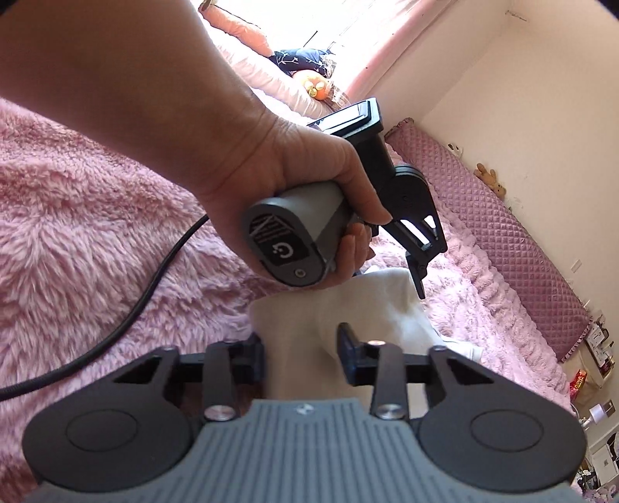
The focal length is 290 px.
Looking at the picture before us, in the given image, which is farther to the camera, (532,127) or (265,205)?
(532,127)

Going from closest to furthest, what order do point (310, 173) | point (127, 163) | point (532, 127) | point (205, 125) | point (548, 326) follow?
point (205, 125) < point (310, 173) < point (127, 163) < point (548, 326) < point (532, 127)

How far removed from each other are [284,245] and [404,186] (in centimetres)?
13.0

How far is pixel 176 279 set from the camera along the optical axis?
0.14 meters

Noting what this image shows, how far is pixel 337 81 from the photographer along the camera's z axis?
1.31 metres

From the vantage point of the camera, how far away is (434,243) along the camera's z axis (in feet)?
0.75

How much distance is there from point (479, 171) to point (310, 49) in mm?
1421

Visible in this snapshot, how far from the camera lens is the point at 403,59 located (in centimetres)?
135.6

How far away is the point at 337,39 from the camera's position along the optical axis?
1700mm

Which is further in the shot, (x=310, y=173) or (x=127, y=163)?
(x=127, y=163)

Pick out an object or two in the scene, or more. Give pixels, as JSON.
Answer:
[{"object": "black cable", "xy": [135, 315]}]

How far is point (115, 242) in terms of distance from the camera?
0.417ft

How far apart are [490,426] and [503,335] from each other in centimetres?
130.1

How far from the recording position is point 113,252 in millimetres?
122

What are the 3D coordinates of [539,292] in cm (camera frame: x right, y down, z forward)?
(147.8, 20.1, 138.1)

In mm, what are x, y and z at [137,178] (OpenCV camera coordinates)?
(-117, -58, 172)

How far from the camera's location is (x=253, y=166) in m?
0.12

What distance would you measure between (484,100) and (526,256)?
1315 millimetres
